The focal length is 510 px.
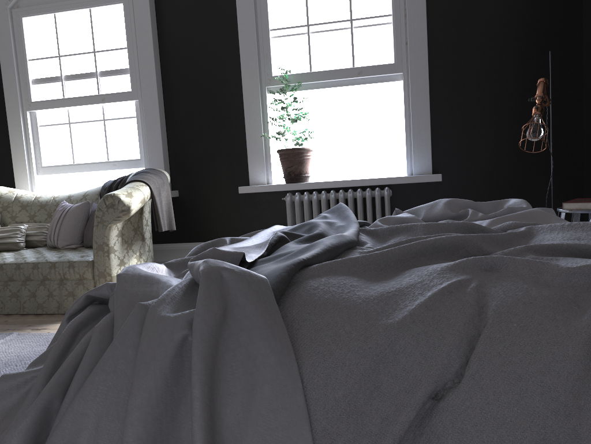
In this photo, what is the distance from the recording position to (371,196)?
495 centimetres

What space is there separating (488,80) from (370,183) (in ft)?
4.90

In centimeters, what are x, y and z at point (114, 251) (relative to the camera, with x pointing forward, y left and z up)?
(407, 144, -16)

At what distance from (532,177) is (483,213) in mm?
2953

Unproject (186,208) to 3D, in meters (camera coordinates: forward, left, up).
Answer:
(5.63, 1.20, 0.26)

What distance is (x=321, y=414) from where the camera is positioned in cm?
112

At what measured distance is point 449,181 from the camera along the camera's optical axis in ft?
16.6

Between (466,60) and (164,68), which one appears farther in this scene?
(164,68)

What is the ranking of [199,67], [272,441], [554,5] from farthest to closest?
[199,67] > [554,5] > [272,441]

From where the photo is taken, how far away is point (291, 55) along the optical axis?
202 inches

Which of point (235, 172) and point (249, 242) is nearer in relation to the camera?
point (249, 242)

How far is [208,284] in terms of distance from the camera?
1.21 m

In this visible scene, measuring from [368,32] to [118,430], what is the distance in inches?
183

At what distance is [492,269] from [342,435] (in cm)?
62

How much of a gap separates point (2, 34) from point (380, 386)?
244 inches

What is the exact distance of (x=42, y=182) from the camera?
6153mm

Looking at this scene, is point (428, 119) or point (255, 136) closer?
point (428, 119)

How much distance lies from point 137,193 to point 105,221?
33 cm

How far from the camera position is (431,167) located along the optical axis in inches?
195

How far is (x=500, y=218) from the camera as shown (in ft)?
6.83

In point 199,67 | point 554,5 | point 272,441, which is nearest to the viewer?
point 272,441

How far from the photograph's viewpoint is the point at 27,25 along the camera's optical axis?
5650 millimetres

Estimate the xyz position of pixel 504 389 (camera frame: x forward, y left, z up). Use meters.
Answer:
(1.08, -0.44, -0.33)
